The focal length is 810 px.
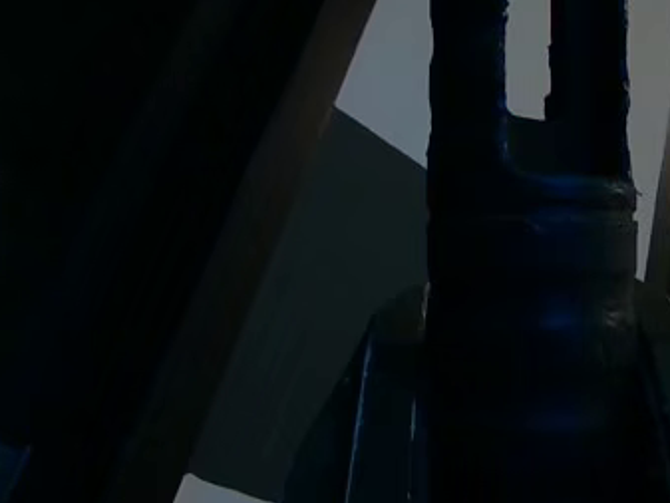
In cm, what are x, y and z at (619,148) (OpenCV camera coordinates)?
(2.9, -1.0, 7.8)

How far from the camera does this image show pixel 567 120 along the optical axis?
0.078 meters

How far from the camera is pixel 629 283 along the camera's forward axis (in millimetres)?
80

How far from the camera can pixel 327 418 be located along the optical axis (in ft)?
0.254

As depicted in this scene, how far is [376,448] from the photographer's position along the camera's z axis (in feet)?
0.234

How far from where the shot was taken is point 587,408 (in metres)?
0.076

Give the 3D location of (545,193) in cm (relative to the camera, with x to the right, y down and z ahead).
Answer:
(2.0, -0.5, 7.3)

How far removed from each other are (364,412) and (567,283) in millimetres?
22

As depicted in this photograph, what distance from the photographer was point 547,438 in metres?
0.075

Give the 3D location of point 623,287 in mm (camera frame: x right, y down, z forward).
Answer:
(29, 4, 78)

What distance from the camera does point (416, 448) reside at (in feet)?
0.232

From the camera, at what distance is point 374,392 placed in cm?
7.7

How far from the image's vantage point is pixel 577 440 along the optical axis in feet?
0.248
